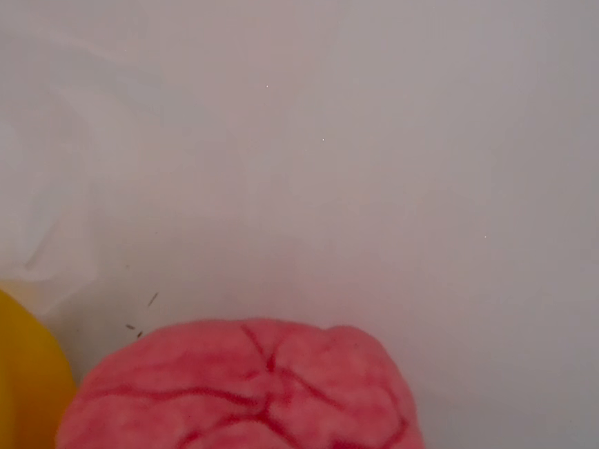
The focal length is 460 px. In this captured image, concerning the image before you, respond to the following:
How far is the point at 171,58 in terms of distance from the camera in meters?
0.153

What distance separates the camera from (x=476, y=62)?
0.482ft

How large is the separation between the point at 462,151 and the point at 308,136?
0.044 m

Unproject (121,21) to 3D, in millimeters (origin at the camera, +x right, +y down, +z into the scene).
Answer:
(-62, -65, 160)

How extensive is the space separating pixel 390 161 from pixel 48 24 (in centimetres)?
12.7

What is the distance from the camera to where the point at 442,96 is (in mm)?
143

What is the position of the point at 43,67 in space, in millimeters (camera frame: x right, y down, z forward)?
(-87, -49, 155)

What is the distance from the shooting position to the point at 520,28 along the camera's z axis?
150mm

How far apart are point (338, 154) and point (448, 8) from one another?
5.9cm

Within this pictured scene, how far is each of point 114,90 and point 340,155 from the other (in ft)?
0.251

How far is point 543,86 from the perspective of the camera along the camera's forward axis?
14.3 cm

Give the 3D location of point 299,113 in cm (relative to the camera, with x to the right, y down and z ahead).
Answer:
(0.0, -3.1, 14.3)

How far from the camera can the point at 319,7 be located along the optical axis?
15.7 centimetres

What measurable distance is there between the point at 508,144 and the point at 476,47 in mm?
32

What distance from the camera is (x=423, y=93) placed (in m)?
0.144

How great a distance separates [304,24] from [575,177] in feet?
0.299

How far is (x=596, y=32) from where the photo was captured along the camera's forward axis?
148 mm

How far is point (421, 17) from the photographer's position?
0.153 m
